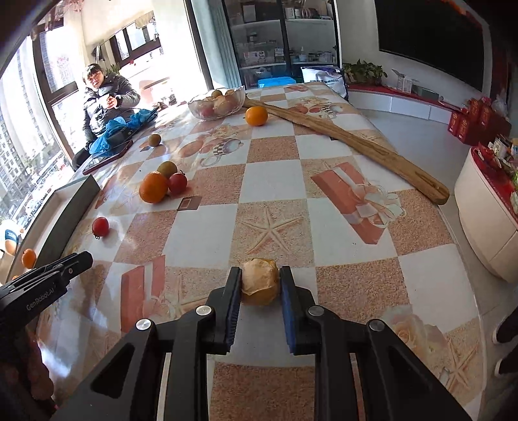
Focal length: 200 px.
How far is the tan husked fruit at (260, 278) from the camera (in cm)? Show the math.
Actual size ~ 2.6 cm
Opposite edges: (260, 258), (261, 305)
Apparent size = sqrt((261 - 260)**2 + (305 - 258)**2) = 47 px
Distance = focal length * actual size / apparent size = 200 * 2.6 / 47 = 11.1 cm
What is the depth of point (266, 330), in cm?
10.8
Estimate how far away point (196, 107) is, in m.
0.33
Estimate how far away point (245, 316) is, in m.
0.12
